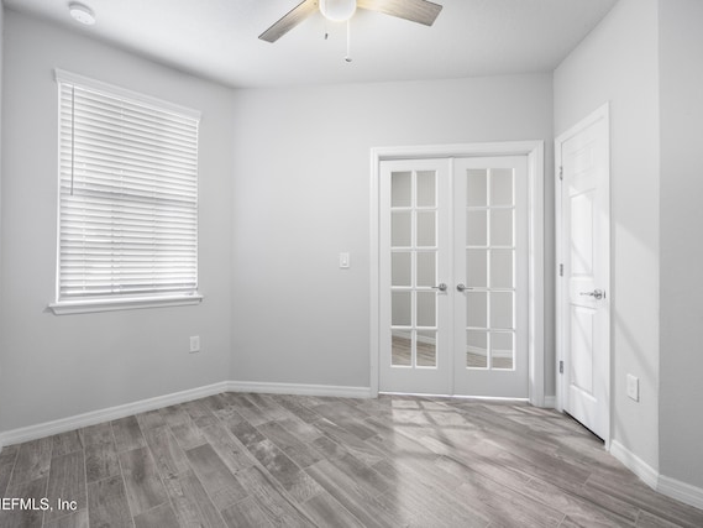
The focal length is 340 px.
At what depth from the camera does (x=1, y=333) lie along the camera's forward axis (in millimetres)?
1948

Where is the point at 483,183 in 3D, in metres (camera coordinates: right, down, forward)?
(1.09, -0.67, 2.86)

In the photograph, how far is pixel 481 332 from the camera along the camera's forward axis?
113 inches

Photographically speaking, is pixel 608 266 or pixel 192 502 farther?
pixel 608 266

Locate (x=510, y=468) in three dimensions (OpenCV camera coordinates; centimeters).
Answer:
(86, 111, 188)

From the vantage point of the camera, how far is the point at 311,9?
1788 mm

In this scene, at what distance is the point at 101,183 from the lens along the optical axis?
230 centimetres

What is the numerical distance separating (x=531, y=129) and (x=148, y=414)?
368 centimetres

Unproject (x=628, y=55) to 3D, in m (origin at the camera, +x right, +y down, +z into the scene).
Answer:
(1.54, -1.17, 1.96)

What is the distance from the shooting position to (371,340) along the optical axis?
9.36 feet

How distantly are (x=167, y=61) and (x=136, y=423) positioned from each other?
2687 millimetres

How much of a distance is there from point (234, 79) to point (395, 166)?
1.55 m

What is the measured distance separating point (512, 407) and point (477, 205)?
1.63 metres

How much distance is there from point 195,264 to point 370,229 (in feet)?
4.90

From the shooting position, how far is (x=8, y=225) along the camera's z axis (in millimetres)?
1969

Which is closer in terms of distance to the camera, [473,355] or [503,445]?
[503,445]

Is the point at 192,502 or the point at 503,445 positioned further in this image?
the point at 503,445

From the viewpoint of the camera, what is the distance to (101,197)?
2.30 metres

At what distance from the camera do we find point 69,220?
2.18 meters

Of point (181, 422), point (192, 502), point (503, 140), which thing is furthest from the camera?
point (503, 140)

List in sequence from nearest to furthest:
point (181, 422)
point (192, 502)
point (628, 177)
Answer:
point (192, 502), point (628, 177), point (181, 422)

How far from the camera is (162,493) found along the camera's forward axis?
1588 mm

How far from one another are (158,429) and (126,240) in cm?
135
